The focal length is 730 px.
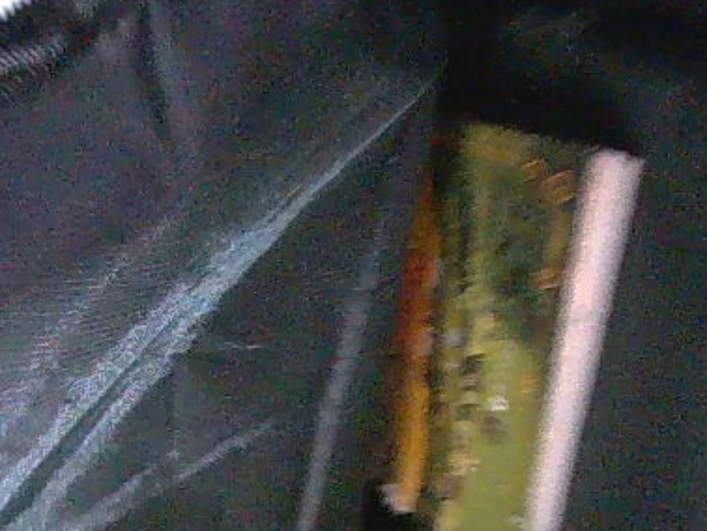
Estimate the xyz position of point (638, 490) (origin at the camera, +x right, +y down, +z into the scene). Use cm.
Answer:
(8.0, 6.4, 19.9)

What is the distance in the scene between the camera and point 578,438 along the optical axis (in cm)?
21.1

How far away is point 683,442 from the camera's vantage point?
7.50 inches

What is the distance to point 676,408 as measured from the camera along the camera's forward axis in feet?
0.630

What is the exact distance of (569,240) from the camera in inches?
8.01

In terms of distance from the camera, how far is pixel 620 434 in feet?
0.666

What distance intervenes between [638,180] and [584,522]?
3.98 inches

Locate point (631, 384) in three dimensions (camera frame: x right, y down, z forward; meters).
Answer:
(0.078, 0.033, 0.200)

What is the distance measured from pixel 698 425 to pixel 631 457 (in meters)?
0.022

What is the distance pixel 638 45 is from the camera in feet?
0.650

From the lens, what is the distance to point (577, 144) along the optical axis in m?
0.202

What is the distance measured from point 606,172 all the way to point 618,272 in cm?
2.7

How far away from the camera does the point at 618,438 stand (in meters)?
0.203

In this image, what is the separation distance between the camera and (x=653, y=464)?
0.644 feet

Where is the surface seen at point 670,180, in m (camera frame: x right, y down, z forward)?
(0.083, -0.022, 0.191)
